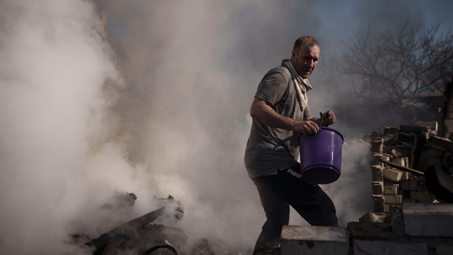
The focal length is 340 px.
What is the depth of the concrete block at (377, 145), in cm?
563.7
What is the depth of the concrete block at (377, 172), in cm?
520.3
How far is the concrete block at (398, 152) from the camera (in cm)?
590.6
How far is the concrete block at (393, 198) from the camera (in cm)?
508.2
